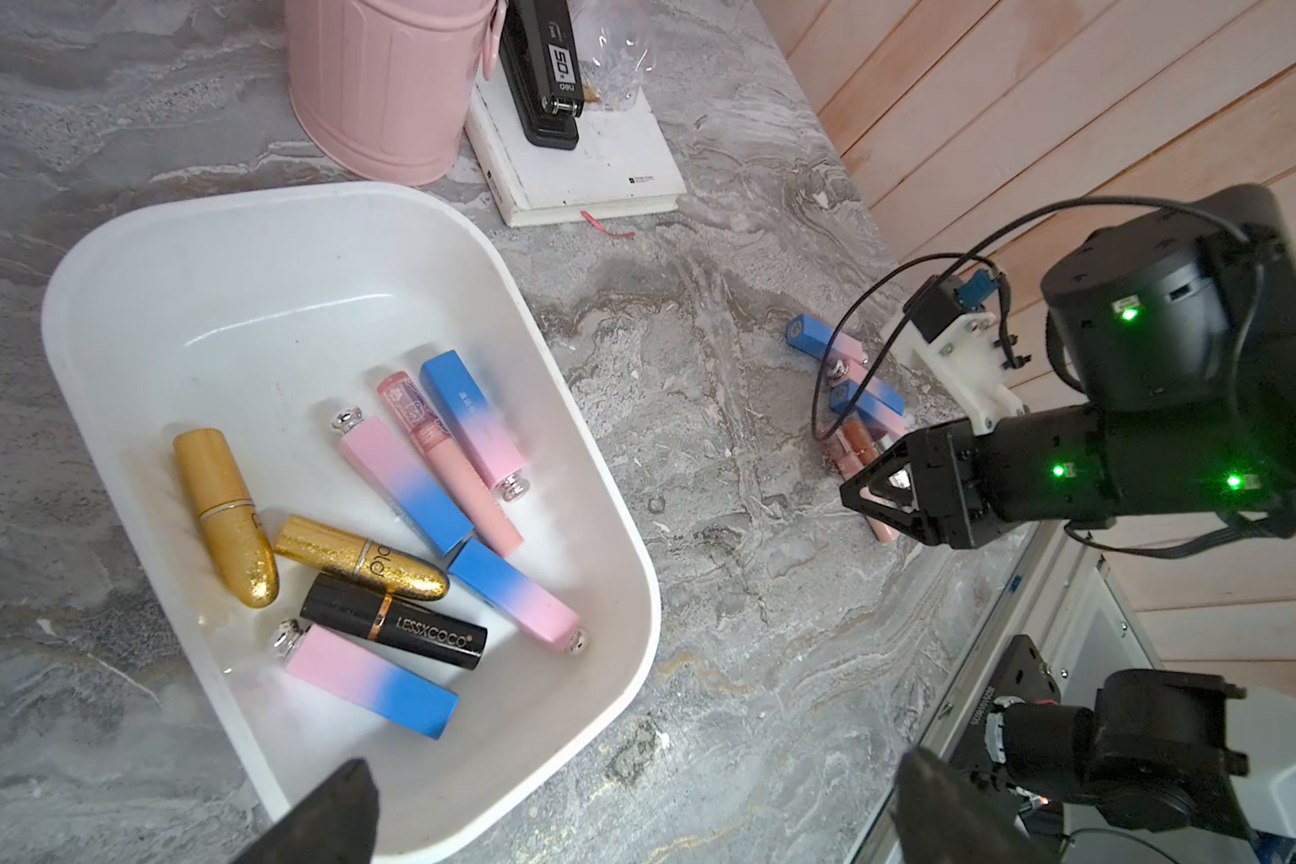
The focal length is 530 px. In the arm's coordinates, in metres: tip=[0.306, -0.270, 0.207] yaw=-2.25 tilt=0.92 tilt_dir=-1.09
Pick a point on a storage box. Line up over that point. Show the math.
Storage box: at (264, 303)
Spot straight below the gripper: (454, 715)
Gap right in the picture ≈ -0.108 m
Gap up in the picture ≈ 0.171 m
Picture right, in the arm's axes = (cos(yaw), sin(yaw)) = (cos(-2.25), sin(-2.25)) = (-0.628, -0.778)
Picture up, in the arm's axes = (-sin(yaw), cos(yaw)) = (0.778, -0.628)
Move = gap right × picture right + gap up × picture up = -0.108 × (-0.628, -0.778) + 0.171 × (0.778, -0.628) = (0.201, -0.023) m
Goal = tip + move = (0.306, -0.270) + (0.201, -0.023) = (0.507, -0.293) m
Length of the move = √(0.201² + (-0.023)²) = 0.202 m
Lined up before moving (within 0.02 m)? 0.202 ≥ 0.02, so no
